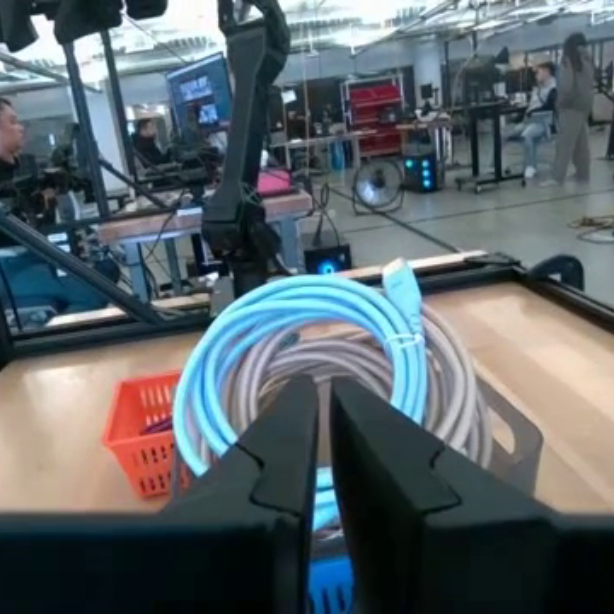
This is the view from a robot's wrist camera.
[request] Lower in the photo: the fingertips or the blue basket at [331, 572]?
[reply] the blue basket at [331, 572]
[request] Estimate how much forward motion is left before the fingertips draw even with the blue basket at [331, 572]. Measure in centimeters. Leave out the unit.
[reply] 10.8
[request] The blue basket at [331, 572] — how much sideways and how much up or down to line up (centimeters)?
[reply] right by 1.7 / down by 15.9
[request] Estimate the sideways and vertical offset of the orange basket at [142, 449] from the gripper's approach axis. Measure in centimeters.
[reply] left by 10.4 / down by 17.9
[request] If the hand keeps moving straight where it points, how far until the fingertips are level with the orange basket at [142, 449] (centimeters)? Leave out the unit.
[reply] 23.7
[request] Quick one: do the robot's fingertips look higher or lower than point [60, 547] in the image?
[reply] higher
